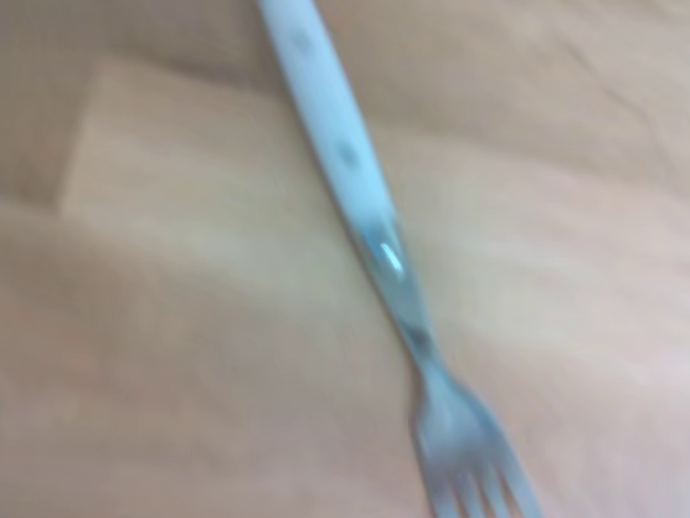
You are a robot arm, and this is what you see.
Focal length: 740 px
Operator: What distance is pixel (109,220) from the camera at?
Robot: roughly 8.7 inches
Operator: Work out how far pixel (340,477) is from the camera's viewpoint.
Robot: roughly 8.3 inches
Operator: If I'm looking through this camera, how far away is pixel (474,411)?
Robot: roughly 8.4 inches
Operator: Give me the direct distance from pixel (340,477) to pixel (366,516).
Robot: roughly 0.5 inches
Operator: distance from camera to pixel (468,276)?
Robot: roughly 8.6 inches
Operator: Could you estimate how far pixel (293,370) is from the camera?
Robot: roughly 8.5 inches
